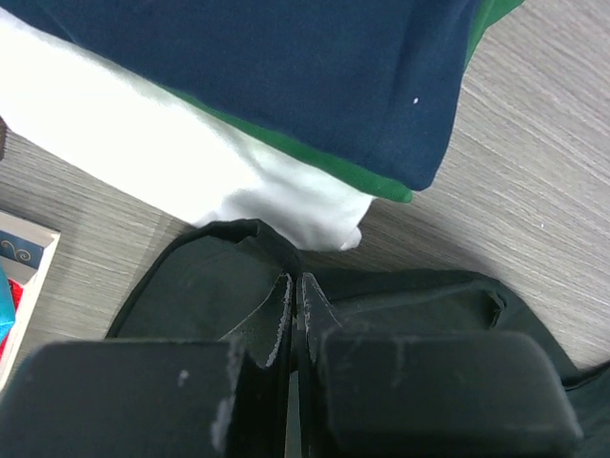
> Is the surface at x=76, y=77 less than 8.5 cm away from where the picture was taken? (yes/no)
no
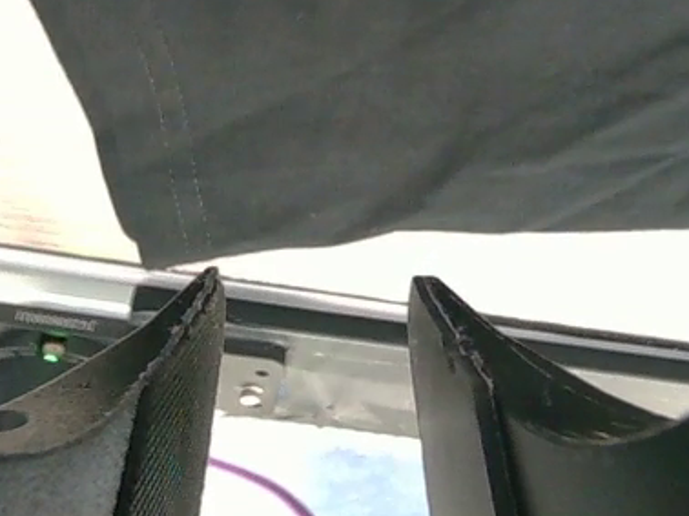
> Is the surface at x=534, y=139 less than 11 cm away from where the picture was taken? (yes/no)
no
